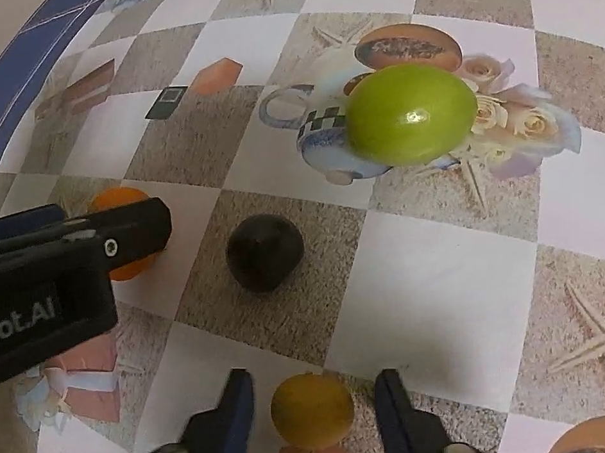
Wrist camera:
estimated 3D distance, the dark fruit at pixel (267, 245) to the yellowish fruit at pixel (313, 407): 5.4 cm.
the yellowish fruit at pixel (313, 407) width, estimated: 2.5 cm.
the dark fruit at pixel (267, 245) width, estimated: 2.7 cm.
